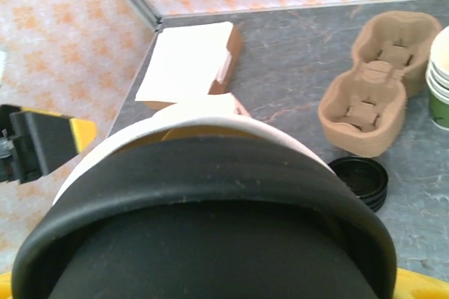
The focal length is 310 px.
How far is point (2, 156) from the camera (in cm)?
27.4
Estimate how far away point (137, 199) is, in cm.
5.0
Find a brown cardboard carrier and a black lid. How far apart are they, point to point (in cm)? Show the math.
Brown cardboard carrier: at (362, 109), depth ≈ 46.9 cm
Black lid: at (366, 179), depth ≈ 45.3 cm
Offset across the image ≈ 10.6 cm
Depth offset = 46.9 - 45.3 = 1.6 cm
Total distance = √(offset across the image² + depth offset²) = √(10.6² + 1.6²) = 10.7 cm
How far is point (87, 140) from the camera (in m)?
0.31
